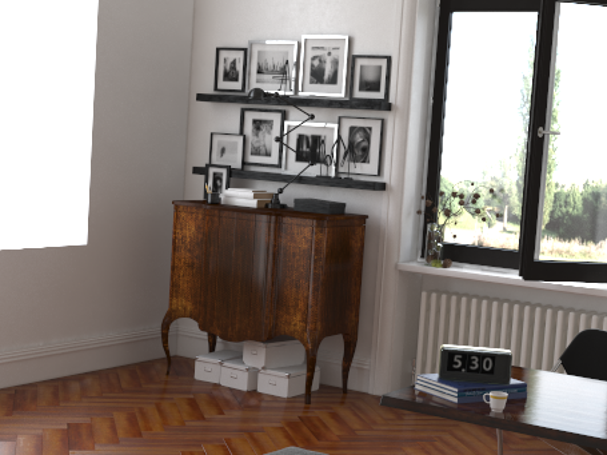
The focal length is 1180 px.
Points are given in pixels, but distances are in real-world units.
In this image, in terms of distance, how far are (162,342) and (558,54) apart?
3.26 meters

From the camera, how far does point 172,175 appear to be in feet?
28.5

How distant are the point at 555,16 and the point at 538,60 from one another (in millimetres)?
275

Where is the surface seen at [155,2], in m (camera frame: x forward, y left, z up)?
(8.33, 1.04, 1.58)

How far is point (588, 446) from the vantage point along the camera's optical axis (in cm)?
399

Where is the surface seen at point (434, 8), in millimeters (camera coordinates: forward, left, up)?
(7937, -873, 1460)

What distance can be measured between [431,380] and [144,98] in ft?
14.5

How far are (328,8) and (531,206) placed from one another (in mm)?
2092

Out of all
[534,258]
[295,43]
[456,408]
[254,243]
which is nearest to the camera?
[456,408]

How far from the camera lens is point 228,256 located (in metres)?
7.73

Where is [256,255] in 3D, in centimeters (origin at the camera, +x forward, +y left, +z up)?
(760, 30, -18)

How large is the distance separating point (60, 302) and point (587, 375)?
3701 mm

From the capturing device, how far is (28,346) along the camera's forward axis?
761 cm

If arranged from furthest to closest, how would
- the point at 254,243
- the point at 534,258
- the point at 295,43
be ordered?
1. the point at 295,43
2. the point at 254,243
3. the point at 534,258

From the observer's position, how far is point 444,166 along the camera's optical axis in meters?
7.95

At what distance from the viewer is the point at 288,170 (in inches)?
325

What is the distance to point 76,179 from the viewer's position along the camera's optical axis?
315 inches

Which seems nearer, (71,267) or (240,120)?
(71,267)

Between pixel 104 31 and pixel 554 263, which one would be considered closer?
pixel 554 263

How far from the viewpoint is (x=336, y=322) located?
25.2ft

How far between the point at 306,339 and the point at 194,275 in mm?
970

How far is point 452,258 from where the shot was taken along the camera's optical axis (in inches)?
311

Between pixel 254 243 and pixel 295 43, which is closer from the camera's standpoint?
pixel 254 243
